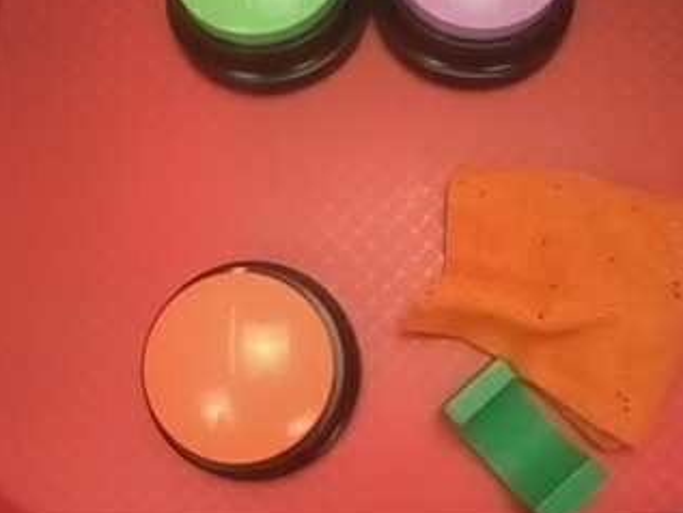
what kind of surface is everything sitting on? a red surface with a faint diamond-like texture
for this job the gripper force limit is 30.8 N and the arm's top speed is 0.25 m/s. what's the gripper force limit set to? 30.8 N
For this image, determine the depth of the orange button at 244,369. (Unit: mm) 254 mm from the camera.
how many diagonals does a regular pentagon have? a regular pentagon has five diagonals.
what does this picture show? it shows three round, colorful buttons with black bases, an orange cloth and a green piece with raised ends on a red surface.
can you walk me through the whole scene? a round orange button with a black base sits on a red surface, with a green and a light purple one partly cut off at the top. on the right there's an orange cloth with small dark specks, and a green block-like piece with raised ends lies next to its lower edge.
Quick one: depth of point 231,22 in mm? 291 mm.
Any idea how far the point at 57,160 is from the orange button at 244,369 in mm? ~131 mm
